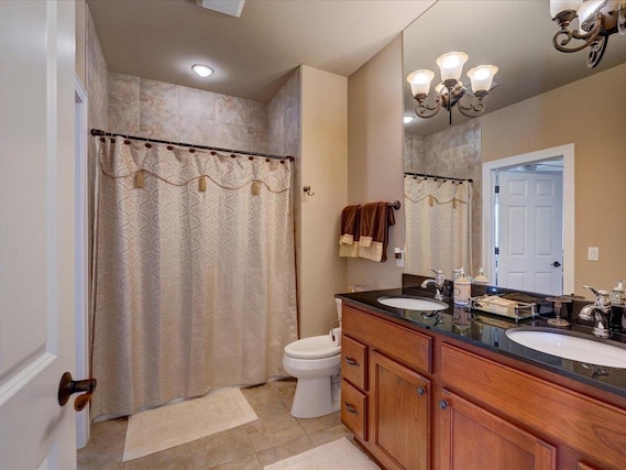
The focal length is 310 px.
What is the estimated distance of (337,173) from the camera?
8.78ft

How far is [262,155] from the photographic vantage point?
102 inches

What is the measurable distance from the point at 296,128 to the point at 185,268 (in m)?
1.39

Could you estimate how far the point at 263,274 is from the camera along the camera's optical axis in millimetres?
2562

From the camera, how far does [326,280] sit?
2675 mm

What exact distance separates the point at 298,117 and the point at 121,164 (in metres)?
1.31

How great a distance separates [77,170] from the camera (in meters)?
1.77

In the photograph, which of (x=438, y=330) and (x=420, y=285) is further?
(x=420, y=285)

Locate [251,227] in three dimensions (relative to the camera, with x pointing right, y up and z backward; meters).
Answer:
(-0.49, 0.06, -2.55)

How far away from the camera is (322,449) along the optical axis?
1.77m

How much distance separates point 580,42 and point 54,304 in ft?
6.55

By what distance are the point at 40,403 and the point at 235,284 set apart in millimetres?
1907

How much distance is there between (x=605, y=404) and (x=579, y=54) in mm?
1374

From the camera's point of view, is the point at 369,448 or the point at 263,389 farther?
the point at 263,389

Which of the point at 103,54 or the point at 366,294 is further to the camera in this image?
the point at 103,54

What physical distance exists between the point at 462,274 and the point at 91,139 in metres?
2.37

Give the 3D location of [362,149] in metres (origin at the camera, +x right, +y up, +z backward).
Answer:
(0.40, 0.69, -2.52)

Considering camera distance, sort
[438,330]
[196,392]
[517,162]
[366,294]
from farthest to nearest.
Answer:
1. [196,392]
2. [366,294]
3. [517,162]
4. [438,330]

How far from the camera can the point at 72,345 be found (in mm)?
764

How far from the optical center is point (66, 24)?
77 centimetres

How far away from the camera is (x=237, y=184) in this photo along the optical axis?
2.50 metres

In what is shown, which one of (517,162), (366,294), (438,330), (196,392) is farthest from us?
(196,392)

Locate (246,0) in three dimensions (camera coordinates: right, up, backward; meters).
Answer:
(-0.38, 1.36, -1.84)
